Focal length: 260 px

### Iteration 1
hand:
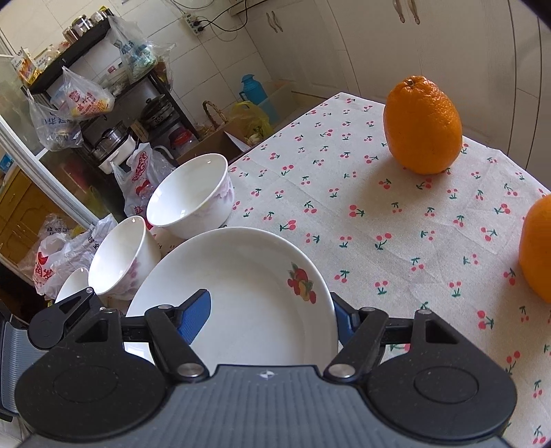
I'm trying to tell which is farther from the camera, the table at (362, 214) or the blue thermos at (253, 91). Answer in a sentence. I think the blue thermos.
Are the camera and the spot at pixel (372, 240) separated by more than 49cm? Nope.
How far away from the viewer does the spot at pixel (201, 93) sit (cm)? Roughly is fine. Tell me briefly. About 148cm.
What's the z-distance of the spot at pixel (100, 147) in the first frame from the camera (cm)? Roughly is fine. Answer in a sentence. The spot at pixel (100, 147) in the first frame sits about 107cm away.

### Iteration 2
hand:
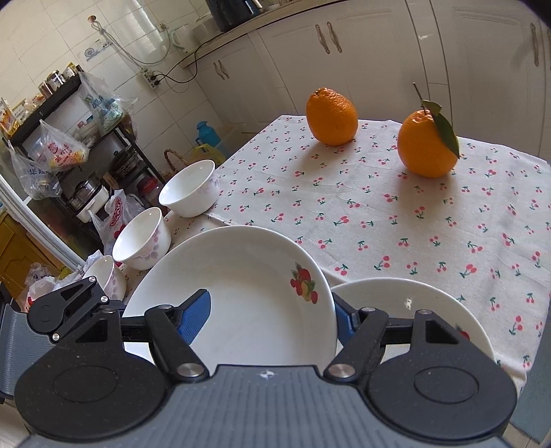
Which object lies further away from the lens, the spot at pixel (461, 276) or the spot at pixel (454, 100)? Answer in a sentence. That would be the spot at pixel (454, 100).
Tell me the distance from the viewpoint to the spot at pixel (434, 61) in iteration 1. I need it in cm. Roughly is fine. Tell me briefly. 57cm, roughly.
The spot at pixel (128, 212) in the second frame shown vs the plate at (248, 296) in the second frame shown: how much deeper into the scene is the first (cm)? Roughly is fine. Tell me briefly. Roughly 104cm.
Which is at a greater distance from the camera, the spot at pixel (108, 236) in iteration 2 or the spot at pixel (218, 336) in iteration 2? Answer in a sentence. The spot at pixel (108, 236) in iteration 2 sits farther back.
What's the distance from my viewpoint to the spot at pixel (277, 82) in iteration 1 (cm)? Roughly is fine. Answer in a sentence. The spot at pixel (277, 82) in iteration 1 sits about 155cm away.
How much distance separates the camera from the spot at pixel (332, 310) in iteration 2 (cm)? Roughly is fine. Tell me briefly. Somewhere near 12cm.
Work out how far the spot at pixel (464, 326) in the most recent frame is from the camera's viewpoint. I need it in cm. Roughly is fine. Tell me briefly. Estimated at 13cm.
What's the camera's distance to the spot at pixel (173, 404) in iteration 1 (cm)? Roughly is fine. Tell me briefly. Estimated at 4cm.
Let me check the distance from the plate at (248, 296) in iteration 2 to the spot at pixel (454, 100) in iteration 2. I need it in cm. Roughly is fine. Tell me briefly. Just about 97cm.
